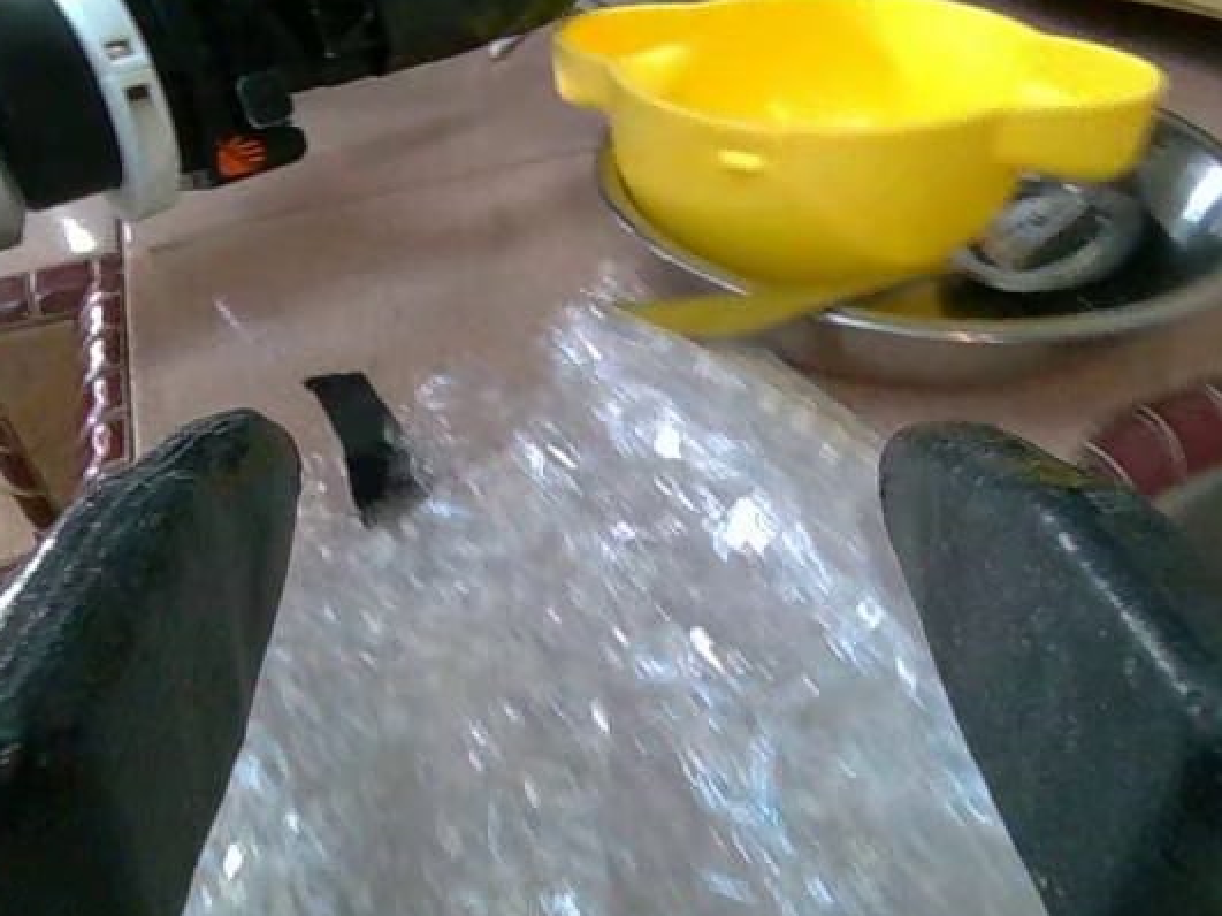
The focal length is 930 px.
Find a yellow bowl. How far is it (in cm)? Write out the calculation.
Location: (866, 169)
Opposite edges: (613, 138), (1144, 138)
Apparent size = 1144 − 613 = 531 px
Physical size ≈ 11.7 cm
Depth = focal length × physical size ÷ apparent size = 930 × 11.7 ÷ 531 = 20.5 cm
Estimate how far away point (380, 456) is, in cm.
19.5
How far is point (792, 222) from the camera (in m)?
0.21
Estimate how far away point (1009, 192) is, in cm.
21.1
